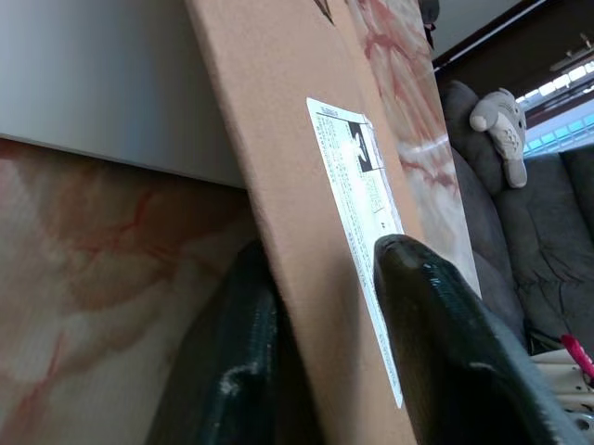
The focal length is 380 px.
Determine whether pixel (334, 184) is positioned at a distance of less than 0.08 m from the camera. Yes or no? No.
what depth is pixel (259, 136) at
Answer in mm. About 77 mm.
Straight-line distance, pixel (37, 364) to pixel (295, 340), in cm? About 5.1 cm.
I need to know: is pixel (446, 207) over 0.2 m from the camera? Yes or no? Yes.
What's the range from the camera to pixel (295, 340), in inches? About 2.7 in.
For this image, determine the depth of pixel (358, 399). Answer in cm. About 8.5 cm.
